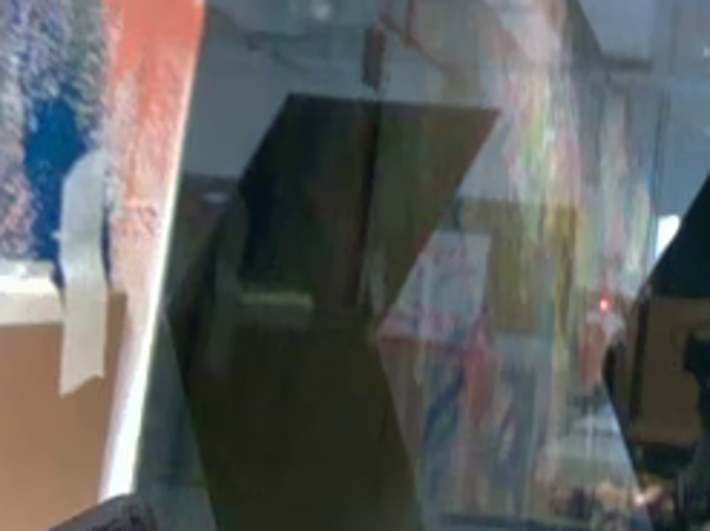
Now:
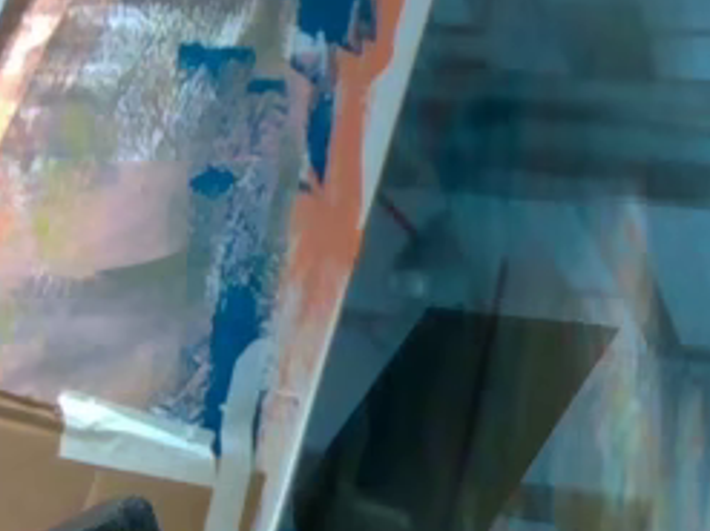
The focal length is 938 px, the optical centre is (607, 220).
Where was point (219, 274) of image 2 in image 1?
[19, 89]
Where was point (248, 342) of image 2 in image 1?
[75, 159]
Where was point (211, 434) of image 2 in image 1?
[48, 266]
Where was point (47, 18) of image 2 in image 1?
out of view
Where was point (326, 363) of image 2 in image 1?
[182, 161]
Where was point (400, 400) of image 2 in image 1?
[271, 194]
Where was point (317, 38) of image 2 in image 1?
out of view
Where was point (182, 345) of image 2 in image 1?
out of view
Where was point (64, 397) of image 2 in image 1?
out of view
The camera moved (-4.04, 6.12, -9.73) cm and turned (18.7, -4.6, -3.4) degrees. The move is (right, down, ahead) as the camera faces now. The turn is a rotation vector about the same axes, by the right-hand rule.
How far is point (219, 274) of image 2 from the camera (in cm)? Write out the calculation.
Match in image 1: (19, 89)
Lens distortion: too large to triangulate
Estimated depth ≈ 81.6 cm
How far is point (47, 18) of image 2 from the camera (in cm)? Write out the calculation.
Match in image 1: out of view, so can't triangulate
Estimated depth ≈ 62.5 cm
